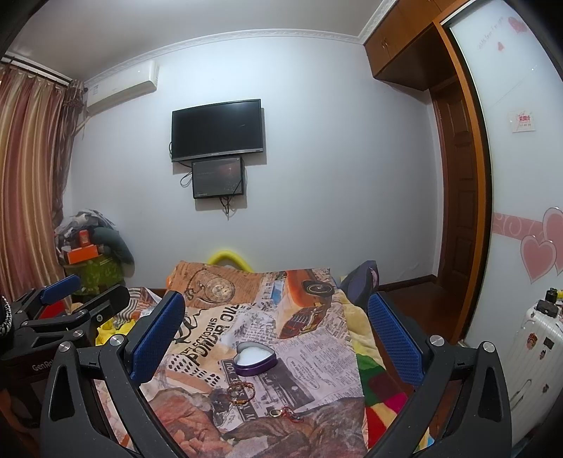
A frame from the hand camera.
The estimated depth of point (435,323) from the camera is 1.23 m.
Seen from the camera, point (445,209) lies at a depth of 1.60 m.
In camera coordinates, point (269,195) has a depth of 1.63 m.
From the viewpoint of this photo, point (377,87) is 1.50 m away.
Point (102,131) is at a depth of 1.44 m.
